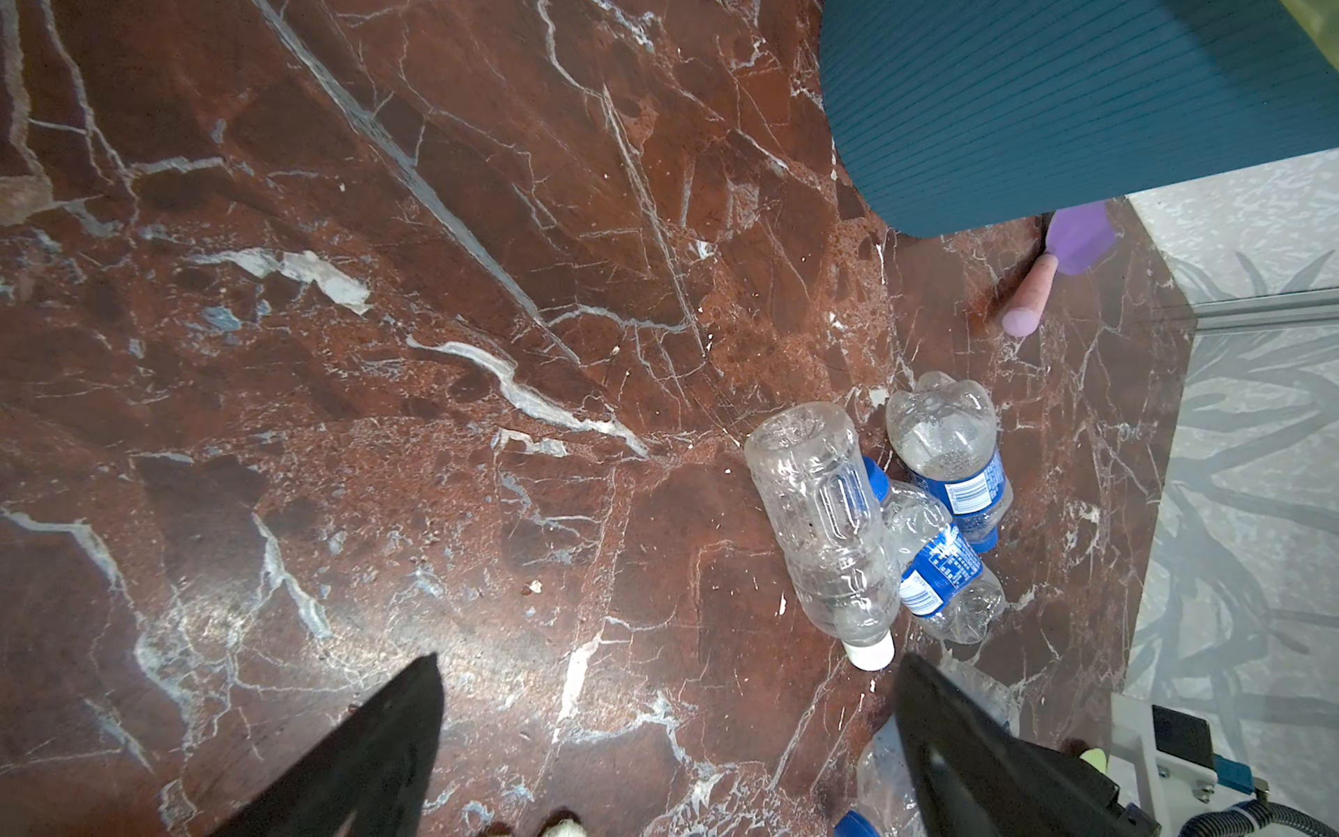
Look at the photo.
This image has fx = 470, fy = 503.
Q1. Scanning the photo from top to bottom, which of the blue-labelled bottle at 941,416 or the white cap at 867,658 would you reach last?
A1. the white cap

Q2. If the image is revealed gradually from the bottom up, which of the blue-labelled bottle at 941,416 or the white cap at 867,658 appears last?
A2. the blue-labelled bottle

